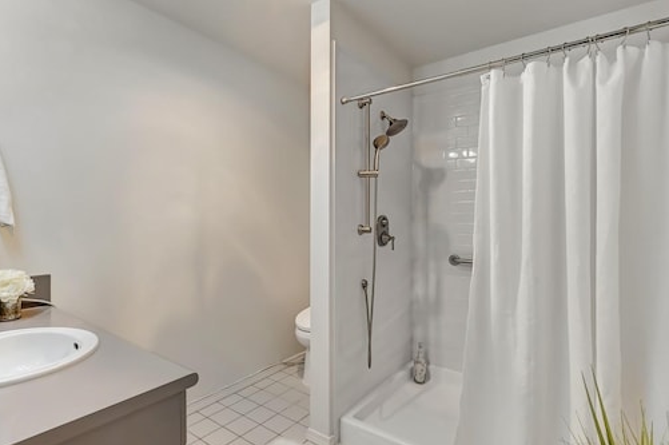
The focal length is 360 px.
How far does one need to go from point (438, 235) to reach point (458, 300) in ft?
1.56

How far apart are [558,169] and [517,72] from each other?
1334 mm

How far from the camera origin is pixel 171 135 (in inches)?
80.2

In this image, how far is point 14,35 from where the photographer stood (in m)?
1.43

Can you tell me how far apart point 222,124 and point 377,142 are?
1.03 m

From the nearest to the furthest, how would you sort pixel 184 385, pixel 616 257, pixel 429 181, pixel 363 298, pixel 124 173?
pixel 184 385 → pixel 616 257 → pixel 124 173 → pixel 363 298 → pixel 429 181

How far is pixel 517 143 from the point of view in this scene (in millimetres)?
1492

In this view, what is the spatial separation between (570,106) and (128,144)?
6.58 ft

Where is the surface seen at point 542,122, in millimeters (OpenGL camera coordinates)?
(774, 378, -1408)

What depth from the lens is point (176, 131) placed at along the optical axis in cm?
206

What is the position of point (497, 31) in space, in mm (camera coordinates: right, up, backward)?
(1005, 1196, -2314)

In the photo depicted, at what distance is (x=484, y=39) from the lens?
2.41 m

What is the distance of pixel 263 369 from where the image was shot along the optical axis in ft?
8.75

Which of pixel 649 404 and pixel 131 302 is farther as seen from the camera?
pixel 131 302

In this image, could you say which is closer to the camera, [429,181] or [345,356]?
[345,356]

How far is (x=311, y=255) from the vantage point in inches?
76.7

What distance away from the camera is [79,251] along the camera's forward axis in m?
1.65

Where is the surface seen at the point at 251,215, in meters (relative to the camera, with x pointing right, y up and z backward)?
(-0.61, 0.05, -2.56)

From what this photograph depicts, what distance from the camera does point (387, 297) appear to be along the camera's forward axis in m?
2.43

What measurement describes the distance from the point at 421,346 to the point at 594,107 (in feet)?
6.11

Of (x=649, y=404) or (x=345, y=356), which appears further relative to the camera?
(x=345, y=356)

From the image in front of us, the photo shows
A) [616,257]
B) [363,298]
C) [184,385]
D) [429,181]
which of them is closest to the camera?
[184,385]

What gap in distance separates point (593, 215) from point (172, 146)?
80.5 inches
